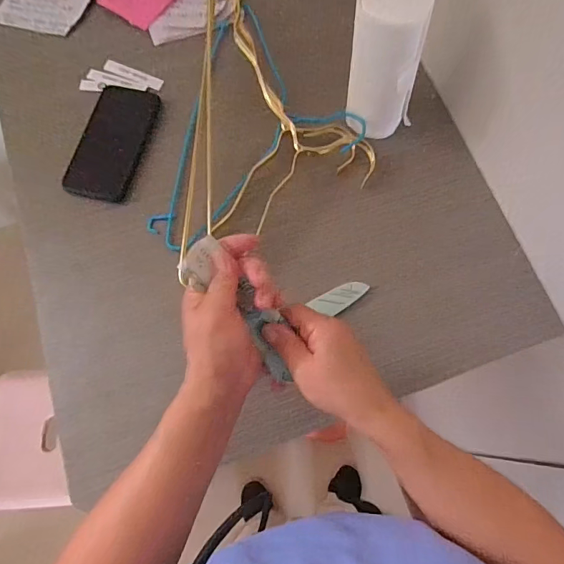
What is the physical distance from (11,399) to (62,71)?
0.66 m

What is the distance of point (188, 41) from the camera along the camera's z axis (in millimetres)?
598

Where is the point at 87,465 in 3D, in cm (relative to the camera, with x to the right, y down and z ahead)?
(-19.3, 18.5, 42.6)

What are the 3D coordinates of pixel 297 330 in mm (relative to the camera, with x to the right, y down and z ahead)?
(14, 41, 347)

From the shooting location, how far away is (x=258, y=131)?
1.927ft

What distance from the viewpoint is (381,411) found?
1.005ft

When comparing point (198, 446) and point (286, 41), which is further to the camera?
point (286, 41)

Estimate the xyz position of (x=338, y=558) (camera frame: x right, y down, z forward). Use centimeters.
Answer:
(3.7, 17.9, 25.7)

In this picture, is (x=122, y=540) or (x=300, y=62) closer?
(x=122, y=540)

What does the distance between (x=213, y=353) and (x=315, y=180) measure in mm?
270

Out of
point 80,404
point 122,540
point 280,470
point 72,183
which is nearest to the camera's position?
point 122,540

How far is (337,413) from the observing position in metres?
0.31

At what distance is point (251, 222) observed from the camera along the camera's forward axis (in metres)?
0.48

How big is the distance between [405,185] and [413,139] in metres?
0.07

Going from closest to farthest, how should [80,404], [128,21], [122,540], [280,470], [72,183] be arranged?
[122,540] → [80,404] → [72,183] → [128,21] → [280,470]

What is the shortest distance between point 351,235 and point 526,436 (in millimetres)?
425

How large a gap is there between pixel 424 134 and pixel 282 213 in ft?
0.69

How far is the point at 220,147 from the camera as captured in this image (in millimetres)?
572

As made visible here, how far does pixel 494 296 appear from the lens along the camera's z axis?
45.0 centimetres

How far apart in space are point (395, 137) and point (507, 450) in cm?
52.7

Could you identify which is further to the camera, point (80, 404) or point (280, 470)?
point (280, 470)

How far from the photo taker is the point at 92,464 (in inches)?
16.83

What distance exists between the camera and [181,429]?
314 mm
